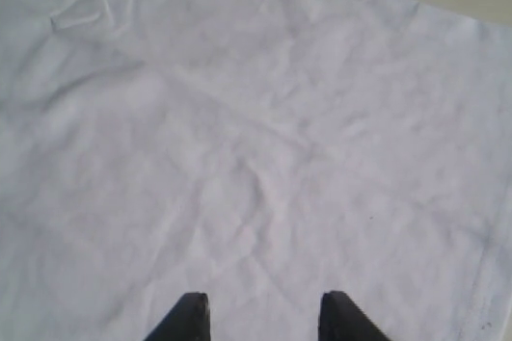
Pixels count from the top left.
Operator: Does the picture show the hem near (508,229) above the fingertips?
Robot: Yes.
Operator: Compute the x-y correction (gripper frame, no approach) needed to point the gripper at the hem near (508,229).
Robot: Move the gripper 13.8 cm to the right and 3.8 cm down.
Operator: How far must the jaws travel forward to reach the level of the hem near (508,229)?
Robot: Roughly 13.9 cm.
